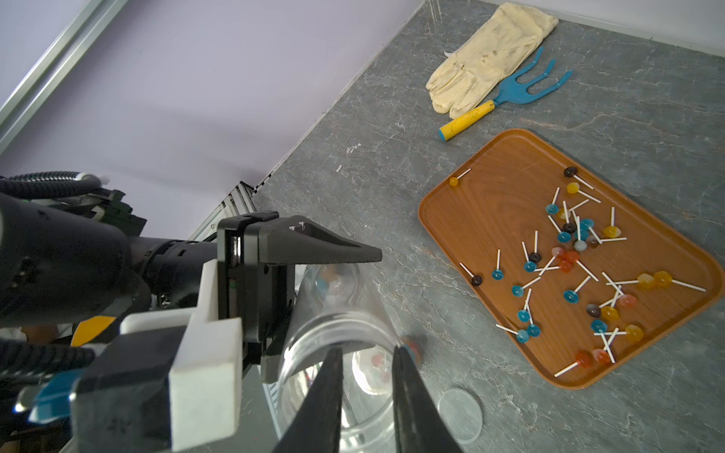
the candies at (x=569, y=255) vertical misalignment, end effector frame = down by 0.099 m
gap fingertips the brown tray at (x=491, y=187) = 0.395 m
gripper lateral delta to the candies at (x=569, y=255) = right by 0.267 m
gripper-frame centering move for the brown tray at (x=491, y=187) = right by 0.204 m and down by 0.054 m
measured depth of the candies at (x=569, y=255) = 0.332 m
